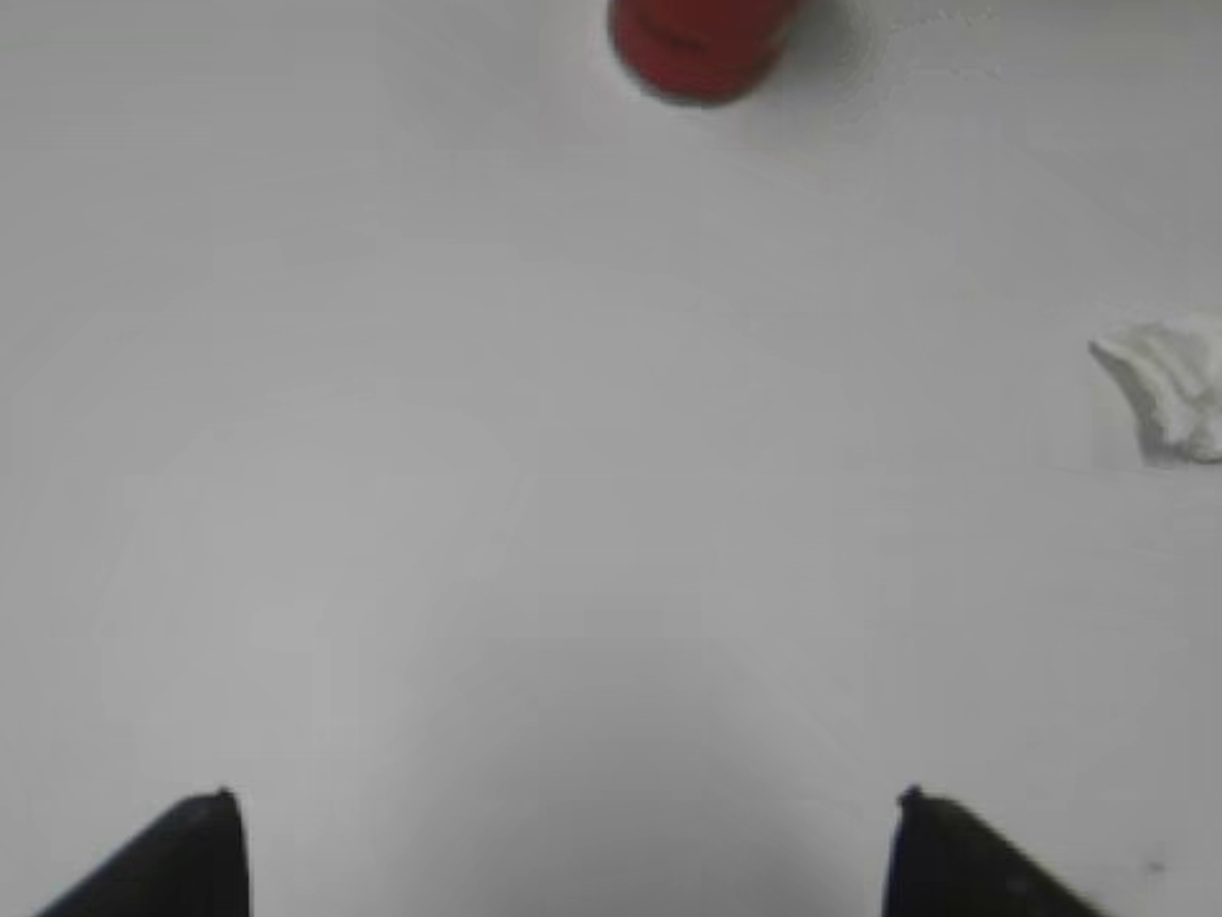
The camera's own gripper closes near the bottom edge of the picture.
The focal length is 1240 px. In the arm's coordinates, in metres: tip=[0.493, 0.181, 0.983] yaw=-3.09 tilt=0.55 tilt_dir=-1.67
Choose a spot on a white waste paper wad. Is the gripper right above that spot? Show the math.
White waste paper wad: at (1218, 379)
Where the gripper would land: (484, 833)
Offset right in the picture ≈ 0.204 m
Offset up in the picture ≈ 0.128 m
Picture right, in the arm's axes = (cos(yaw), sin(yaw)) = (cos(-3.09), sin(-3.09)) = (-0.999, -0.052)
Picture up, in the arm's axes = (-sin(yaw), cos(yaw)) = (0.052, -0.999)
Move = offset right · picture right + offset up · picture up = 0.204 · (-0.999, -0.052) + 0.128 · (0.052, -0.999) = (-0.197, -0.138) m
Target = tip + move = (0.493, 0.181) + (-0.197, -0.138) = (0.296, 0.043) m
Length of the move = √((-0.197)² + (-0.138)²) = 0.241 m
Lined up (within 0.02 m)? 0.241 ≥ 0.02, so no
